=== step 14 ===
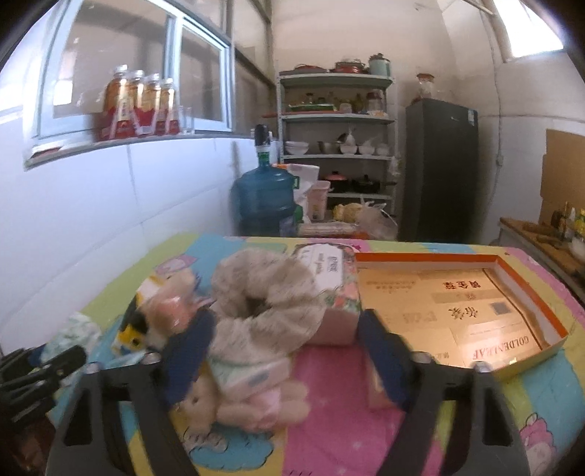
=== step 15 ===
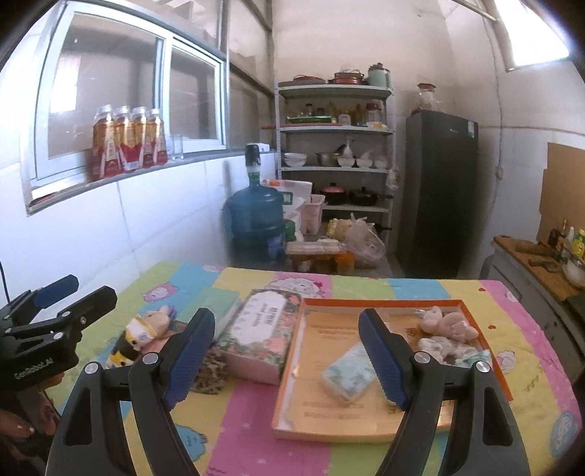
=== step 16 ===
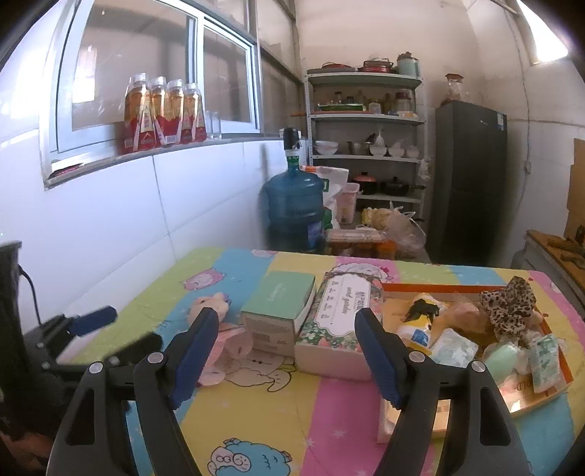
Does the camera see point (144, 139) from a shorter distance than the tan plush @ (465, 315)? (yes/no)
no
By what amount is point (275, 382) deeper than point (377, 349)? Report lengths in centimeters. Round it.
13 cm
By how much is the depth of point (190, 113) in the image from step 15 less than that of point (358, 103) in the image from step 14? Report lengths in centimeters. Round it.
100 cm
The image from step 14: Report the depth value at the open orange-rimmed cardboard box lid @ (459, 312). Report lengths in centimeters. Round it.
23 cm
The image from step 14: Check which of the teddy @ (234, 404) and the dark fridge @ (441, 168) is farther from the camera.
the dark fridge
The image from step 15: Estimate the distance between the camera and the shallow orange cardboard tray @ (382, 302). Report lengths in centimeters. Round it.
35 cm
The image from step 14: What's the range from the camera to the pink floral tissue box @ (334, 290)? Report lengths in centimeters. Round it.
21 cm
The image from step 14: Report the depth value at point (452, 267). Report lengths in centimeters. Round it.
32 cm
